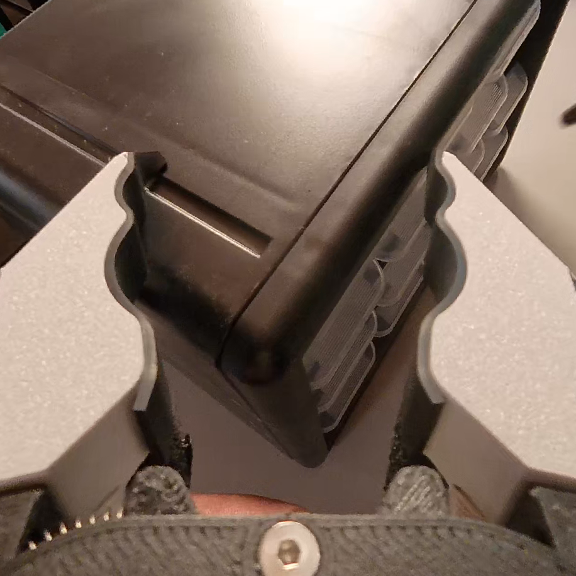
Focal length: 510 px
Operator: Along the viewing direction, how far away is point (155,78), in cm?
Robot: 15.8 centimeters
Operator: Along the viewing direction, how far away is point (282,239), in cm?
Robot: 13.0 centimeters
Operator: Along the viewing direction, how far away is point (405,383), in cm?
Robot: 32.7 centimeters
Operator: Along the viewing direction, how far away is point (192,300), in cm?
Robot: 12.8 centimeters
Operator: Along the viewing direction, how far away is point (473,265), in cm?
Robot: 9.4 centimeters
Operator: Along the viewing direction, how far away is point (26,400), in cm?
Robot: 7.3 centimeters
